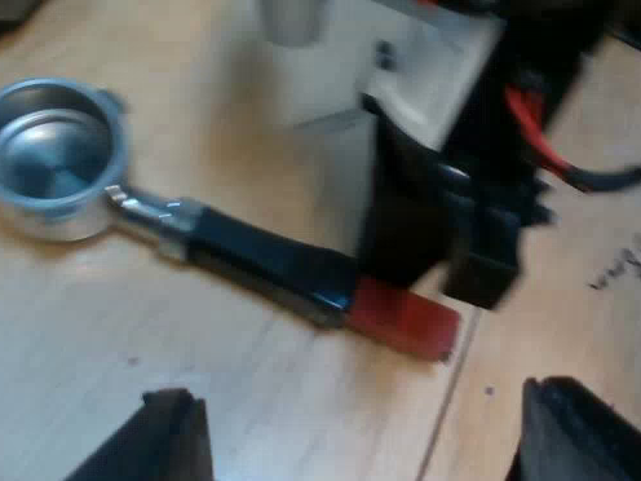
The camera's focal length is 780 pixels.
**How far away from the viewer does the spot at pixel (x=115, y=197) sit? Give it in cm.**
Approximately 31.7 cm.

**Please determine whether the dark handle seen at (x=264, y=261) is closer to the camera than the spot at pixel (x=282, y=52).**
yes

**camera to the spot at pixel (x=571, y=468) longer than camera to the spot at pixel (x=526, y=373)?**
no

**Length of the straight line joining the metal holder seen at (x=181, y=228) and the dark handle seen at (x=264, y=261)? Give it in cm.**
About 3.6 cm.

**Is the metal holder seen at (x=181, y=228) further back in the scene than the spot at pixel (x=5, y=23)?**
no

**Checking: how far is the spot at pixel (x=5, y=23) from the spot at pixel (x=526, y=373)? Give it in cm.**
Best guess: 28.7 cm.

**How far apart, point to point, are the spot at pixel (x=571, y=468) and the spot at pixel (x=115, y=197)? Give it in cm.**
I'd say 25.3 cm.

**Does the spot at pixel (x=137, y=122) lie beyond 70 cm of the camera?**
no

